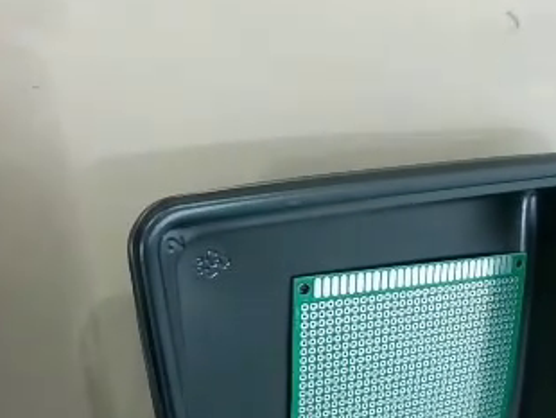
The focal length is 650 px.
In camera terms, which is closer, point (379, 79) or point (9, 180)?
point (9, 180)

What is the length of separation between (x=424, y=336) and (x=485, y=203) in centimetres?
4.3

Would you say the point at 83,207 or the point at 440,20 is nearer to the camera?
the point at 83,207

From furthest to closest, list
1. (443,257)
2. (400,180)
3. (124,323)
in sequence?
(443,257) → (124,323) → (400,180)

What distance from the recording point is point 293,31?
0.528 feet

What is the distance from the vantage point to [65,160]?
14.8 cm

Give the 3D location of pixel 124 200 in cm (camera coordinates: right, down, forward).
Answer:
(-3.7, -0.3, 15.4)

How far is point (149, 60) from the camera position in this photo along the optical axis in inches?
5.93

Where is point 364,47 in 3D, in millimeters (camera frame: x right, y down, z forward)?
(23, -43, 168)

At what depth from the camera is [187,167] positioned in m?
0.158

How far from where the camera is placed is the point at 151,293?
0.118 m

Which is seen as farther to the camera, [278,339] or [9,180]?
[278,339]

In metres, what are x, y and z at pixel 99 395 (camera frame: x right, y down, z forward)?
(-0.046, 0.048, 0.160)

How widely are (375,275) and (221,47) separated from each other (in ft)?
0.241

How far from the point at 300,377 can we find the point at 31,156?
0.093 m

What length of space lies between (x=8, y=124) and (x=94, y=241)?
0.116ft

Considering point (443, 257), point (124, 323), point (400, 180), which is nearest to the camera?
point (400, 180)

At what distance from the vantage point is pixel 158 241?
0.118 metres

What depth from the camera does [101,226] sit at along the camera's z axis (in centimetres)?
15.3

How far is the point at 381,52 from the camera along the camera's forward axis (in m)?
0.170

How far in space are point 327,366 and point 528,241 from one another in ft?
0.243

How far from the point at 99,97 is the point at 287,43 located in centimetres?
4.9

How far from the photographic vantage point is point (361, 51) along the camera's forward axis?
0.168 m
